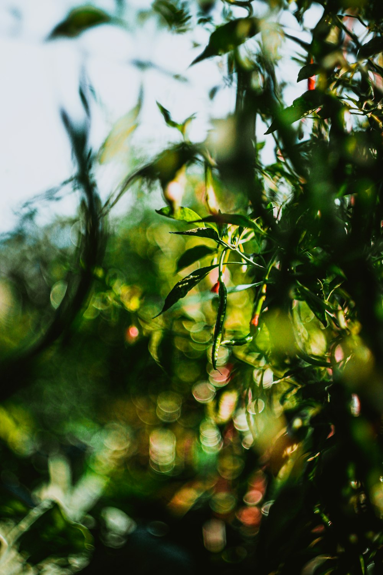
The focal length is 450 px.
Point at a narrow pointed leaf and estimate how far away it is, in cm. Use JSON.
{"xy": [233, 220], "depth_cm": 34.7}
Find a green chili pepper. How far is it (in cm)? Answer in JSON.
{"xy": [219, 312], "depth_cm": 33.3}
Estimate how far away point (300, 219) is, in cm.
36.2
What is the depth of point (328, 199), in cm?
34.3
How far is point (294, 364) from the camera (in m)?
0.438
